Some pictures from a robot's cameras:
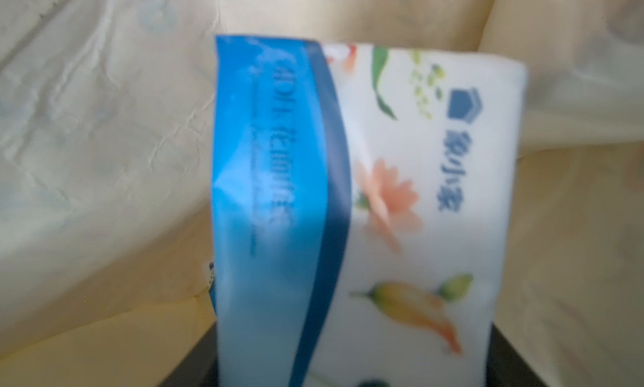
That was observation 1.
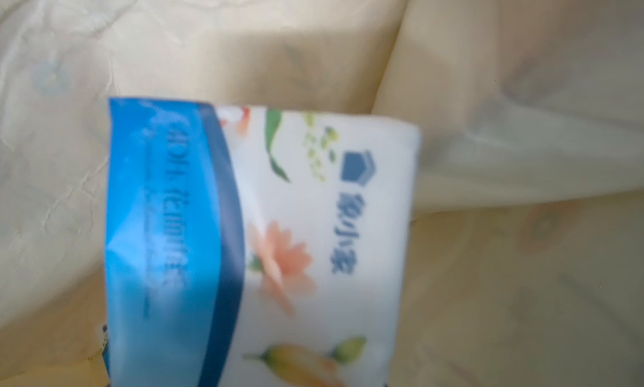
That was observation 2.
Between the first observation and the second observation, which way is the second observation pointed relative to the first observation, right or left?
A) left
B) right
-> B
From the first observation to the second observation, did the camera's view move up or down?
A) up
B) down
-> A
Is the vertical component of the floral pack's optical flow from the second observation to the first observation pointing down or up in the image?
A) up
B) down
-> A
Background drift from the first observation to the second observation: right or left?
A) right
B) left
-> B
